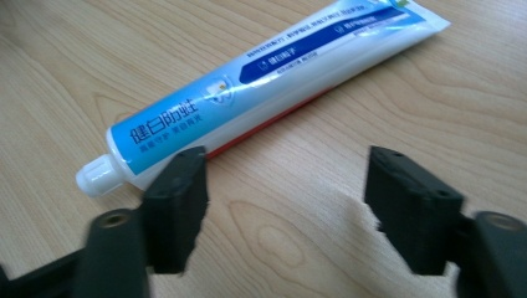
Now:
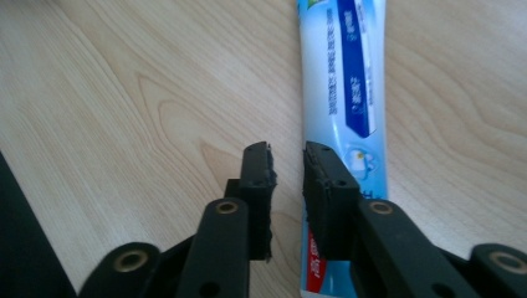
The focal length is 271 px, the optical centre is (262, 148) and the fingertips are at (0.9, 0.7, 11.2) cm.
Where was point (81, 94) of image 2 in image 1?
[40, 122]
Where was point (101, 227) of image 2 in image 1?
[59, 247]
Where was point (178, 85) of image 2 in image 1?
[134, 97]
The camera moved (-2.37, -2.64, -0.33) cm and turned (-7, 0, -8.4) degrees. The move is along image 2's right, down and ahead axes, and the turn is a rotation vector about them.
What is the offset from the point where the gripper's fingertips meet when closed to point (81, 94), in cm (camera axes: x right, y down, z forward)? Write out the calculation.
Same point in image 1: (40, 122)
Lens distortion: small
Without the rotation = (40, 122) rotated by (7, 0, 8.4) degrees = (43, 55)
Shift in y = 55 − 94 = -39 px
Pixels from centre = 55 − 148 = -93 px
Depth = (focal length × move down − pixels from centre × move ahead) / shift = (271 × (-2.64) − (-93) × (-0.33)) / (-39) = (-715.44 − 30.69) / (-39) = -746.13 / (-39) = 19.1 cm
Right of the camera = (x − centre x) × depth / focal length = (81 − 262) × 19.1 / 271 = -12.8 cm
Down from the camera = (y − centre y) × depth / focal length = (94 − 148) × 19.1 / 271 = -3.8 cm
From the fingertips = (right, down, depth) − fingertips = (-12.8, -3.8, 19.1) − (0.9, 0.7, 11.2) = (-13.7, -4.5, 7.9) cm
If I closed now, would that point be between the fingertips? no
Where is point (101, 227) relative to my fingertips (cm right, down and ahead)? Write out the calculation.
Same point in image 1: (59, 247)
Lens distortion: small
Without the rotation = (59, 247) rotated by (7, 0, 8.4) degrees = (55, 182)
Shift in x = 55 − 101 = -46 px
Pixels from centre = 55 − 262 = -207 px
Depth = (focal length × move right − pixels from centre × move ahead) / shift = (271 × (-2.37) − (-207) × (-0.33)) / (-46) = (-642.27 − 68.31) / (-46) = -710.58 / (-46) = 15.4 cm
Right of the camera ≈ -9.3 cm
Down from the camera ≈ 4.6 cm
From the fingertips = (right, down, depth) − fingertips = (-9.3, 4.6, 15.4) − (0.9, 0.7, 11.2) = (-10.2, 3.9, 4.2) cm
If I closed now, would that point be between the fingertips? no
